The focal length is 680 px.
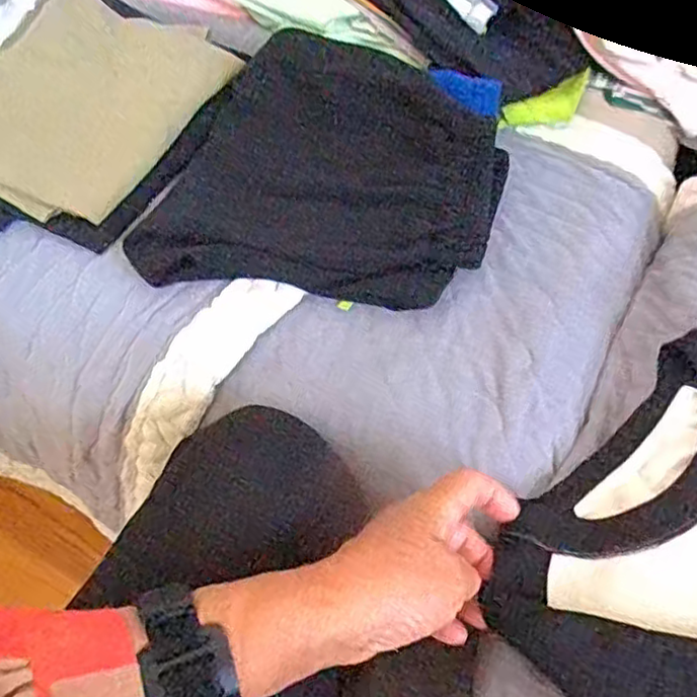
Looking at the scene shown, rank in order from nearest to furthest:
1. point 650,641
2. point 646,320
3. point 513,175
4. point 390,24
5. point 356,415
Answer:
1. point 650,641
2. point 356,415
3. point 646,320
4. point 513,175
5. point 390,24

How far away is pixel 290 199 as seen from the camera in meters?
0.487

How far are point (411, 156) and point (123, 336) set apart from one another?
0.795ft

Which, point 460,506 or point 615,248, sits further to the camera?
point 615,248

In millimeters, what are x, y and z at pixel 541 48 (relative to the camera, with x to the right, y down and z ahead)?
(171, -266, 598)

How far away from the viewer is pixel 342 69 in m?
0.511

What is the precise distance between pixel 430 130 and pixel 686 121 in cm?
27.2

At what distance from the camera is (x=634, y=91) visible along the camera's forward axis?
1.988ft

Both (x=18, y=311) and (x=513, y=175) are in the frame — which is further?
(x=513, y=175)

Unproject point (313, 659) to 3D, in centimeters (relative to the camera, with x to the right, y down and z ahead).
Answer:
(-1.5, 13.4, 29.1)

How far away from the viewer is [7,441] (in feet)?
2.050

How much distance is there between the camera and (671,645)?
1.109ft

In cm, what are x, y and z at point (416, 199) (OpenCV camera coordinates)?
(4.9, -10.8, 48.7)

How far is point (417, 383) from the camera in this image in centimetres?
43.6

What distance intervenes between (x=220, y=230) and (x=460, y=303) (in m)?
0.178

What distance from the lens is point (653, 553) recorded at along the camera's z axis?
0.364 m

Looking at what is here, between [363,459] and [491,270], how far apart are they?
169 mm

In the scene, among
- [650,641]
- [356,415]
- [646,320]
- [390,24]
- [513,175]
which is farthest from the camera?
[390,24]

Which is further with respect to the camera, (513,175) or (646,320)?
(513,175)

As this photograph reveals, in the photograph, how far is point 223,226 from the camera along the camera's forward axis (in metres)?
0.483

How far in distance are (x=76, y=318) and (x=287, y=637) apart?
0.293 meters

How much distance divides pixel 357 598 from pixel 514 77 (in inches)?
19.02

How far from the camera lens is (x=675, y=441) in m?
0.401
